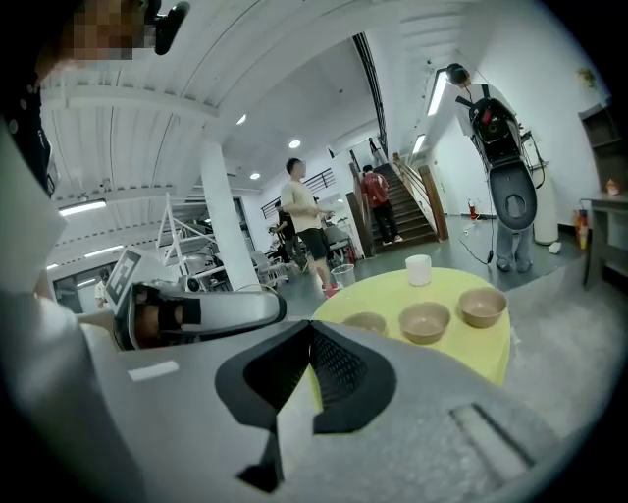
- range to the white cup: 0.44m.
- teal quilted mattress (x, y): Not in view.
